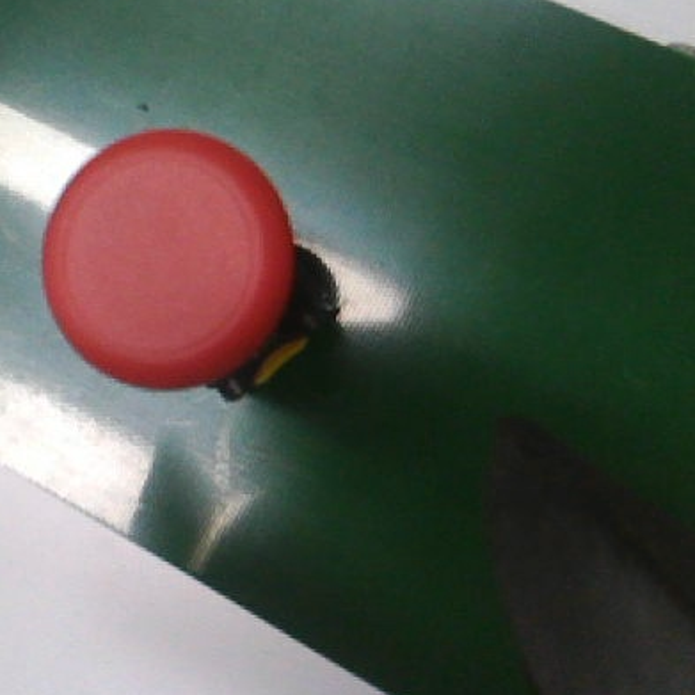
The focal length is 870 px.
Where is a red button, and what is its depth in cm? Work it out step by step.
Position in the image: (167, 239)
Endpoints: (167, 130), (167, 388)
Apparent size = 388 - 130 = 258 px
Actual size ≈ 3.3 cm
Depth = focal length * actual size / apparent size = 870 * 3.3 / 258 = 11.1 cm
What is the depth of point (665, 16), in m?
0.257
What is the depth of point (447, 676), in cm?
18.0
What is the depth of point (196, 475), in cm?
19.3
